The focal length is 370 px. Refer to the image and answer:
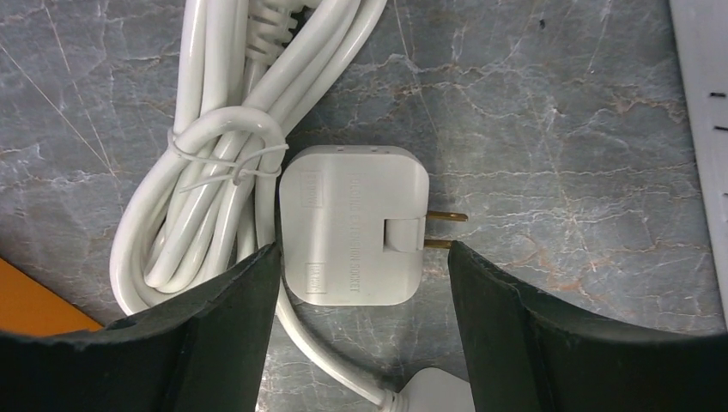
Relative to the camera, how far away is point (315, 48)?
110 mm

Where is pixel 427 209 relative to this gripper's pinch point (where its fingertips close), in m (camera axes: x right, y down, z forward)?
(0.027, -0.018, 0.008)

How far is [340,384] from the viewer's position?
0.19 metres

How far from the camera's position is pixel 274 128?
0.379ft

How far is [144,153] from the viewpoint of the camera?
0.15 meters

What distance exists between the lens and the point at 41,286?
6.44 inches

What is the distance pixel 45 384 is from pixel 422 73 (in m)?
0.13

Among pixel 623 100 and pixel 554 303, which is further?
pixel 623 100

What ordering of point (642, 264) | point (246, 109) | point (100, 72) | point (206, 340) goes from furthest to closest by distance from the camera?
point (642, 264)
point (100, 72)
point (246, 109)
point (206, 340)

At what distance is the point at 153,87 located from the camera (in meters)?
0.14

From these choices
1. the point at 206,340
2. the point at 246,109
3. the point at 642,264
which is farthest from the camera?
the point at 642,264

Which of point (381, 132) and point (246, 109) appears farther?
point (381, 132)

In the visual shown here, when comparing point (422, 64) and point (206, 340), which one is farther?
point (422, 64)

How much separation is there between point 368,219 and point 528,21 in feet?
0.30

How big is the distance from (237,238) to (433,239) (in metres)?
0.08

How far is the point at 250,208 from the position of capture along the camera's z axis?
0.14 m

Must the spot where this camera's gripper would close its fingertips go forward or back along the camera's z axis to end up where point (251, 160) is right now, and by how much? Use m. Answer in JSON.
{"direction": "back", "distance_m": 0.027}

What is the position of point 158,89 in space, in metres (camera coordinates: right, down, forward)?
(-0.079, -0.044, 0.138)

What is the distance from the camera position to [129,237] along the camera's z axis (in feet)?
0.42

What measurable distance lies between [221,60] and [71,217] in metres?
0.11

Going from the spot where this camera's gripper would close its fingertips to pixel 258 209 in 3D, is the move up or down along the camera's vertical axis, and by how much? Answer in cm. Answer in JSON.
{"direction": "up", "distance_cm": 1.8}

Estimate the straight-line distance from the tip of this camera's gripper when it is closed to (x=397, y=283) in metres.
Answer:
0.02

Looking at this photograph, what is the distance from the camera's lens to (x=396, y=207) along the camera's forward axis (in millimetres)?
142

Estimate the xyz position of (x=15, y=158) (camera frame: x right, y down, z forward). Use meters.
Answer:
(-0.140, -0.019, 0.145)

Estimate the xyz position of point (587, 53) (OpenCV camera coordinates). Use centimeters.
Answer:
(8.1, -5.7, 13.7)

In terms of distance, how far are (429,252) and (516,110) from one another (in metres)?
0.07

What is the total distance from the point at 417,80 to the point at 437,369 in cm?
14.1
